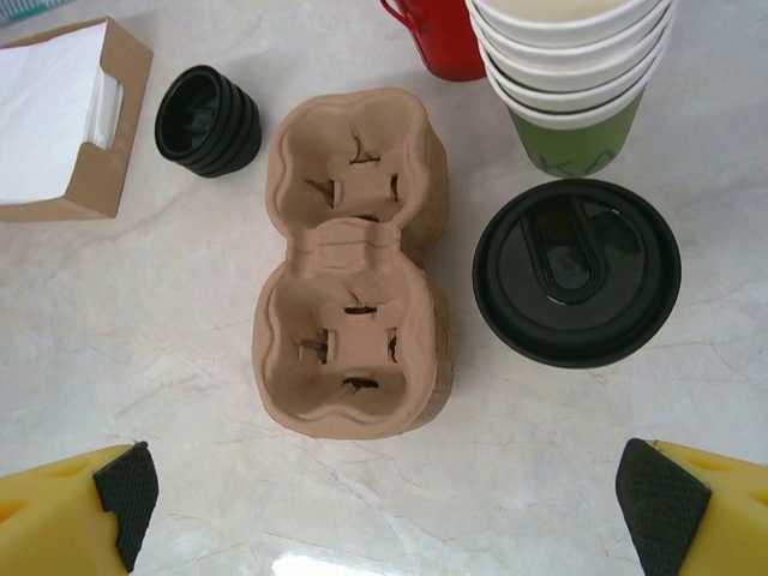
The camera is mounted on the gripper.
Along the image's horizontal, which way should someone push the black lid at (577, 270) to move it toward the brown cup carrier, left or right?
left
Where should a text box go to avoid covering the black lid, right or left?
left
